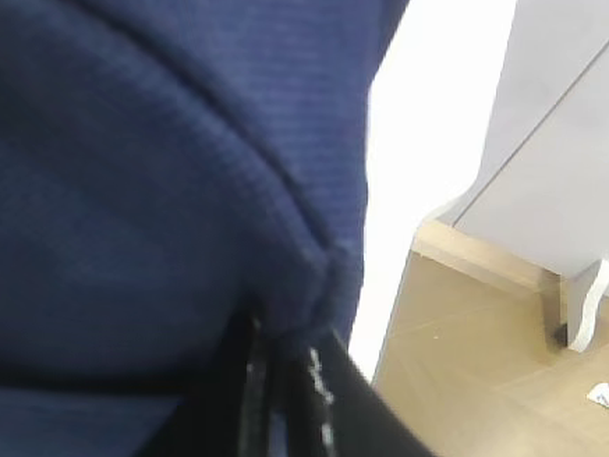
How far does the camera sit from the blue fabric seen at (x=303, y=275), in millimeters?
About 105mm from the camera.
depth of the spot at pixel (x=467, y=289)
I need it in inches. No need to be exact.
Close to 42in.
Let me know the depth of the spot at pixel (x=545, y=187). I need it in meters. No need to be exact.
That's 0.97m.
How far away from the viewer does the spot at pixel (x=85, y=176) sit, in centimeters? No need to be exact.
Somewhere near 11cm.
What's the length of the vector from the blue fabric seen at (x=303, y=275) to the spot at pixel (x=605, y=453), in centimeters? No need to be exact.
That's roughly 101cm.
